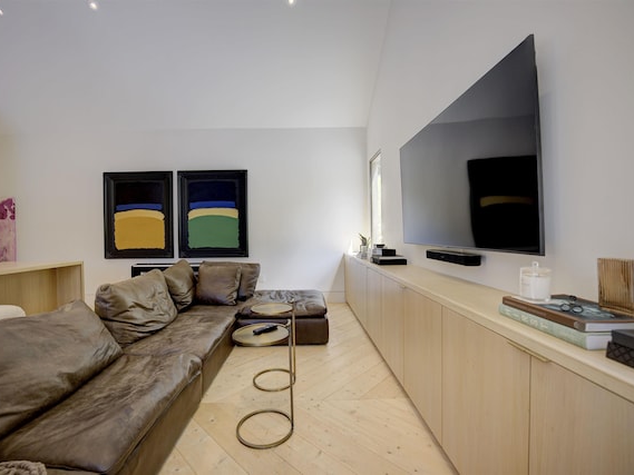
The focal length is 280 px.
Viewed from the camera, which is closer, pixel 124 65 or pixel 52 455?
pixel 52 455

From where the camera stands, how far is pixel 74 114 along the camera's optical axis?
13.3 ft

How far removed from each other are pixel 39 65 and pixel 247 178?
2946 mm

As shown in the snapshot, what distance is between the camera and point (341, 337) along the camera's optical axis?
2997mm

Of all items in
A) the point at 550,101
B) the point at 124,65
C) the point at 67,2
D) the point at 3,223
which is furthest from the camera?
the point at 3,223

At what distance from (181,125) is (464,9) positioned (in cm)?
395

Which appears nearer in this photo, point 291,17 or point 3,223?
point 291,17

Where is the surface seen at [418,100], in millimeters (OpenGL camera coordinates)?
(888, 1210, -2496)

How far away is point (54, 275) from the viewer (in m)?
2.30

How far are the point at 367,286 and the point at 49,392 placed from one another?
2.43 metres

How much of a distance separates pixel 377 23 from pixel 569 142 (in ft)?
9.64

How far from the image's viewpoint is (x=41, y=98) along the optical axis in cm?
383

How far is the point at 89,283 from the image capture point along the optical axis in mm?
4346

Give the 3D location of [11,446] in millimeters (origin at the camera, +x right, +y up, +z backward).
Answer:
(-1034, -709, -899)

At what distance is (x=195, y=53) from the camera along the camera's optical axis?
3.37 m

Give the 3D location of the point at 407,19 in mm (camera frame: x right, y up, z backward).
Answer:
(838, 2046, -2644)

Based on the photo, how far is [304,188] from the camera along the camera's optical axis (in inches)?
176

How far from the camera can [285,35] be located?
10.6ft

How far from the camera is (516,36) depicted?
4.57 ft

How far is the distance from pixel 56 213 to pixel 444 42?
226 inches

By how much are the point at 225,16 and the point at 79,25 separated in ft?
5.66

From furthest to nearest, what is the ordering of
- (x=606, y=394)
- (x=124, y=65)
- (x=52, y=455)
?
1. (x=124, y=65)
2. (x=52, y=455)
3. (x=606, y=394)
